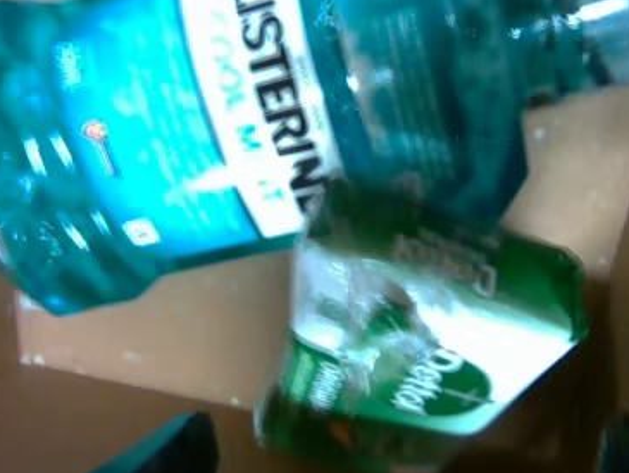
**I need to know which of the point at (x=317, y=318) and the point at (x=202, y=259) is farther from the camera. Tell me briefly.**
My answer is the point at (x=202, y=259).

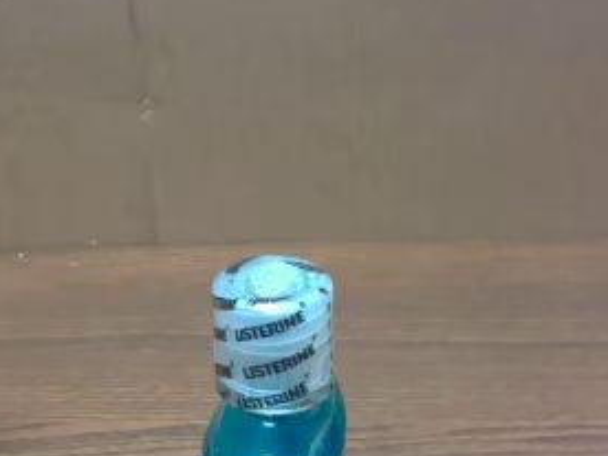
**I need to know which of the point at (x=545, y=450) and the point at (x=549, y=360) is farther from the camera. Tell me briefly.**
My answer is the point at (x=549, y=360).

